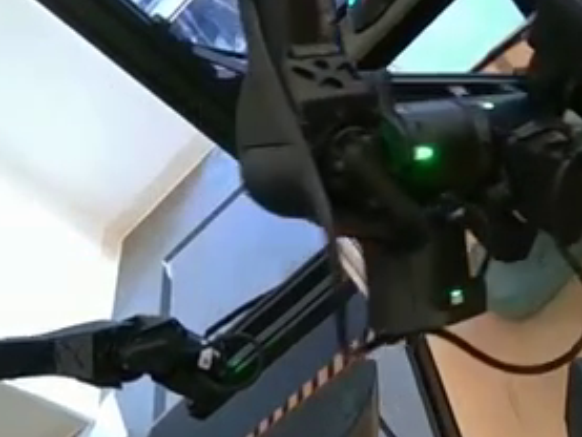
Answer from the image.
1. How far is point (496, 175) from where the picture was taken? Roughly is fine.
15 inches
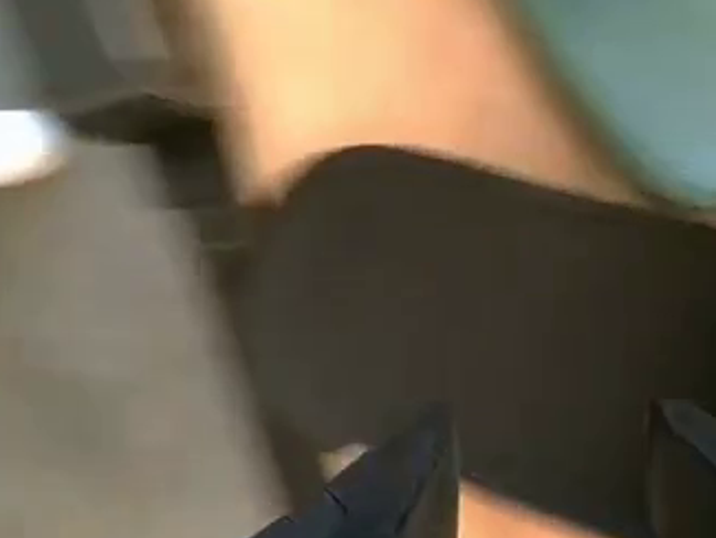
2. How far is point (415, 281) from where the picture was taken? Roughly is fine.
8 inches
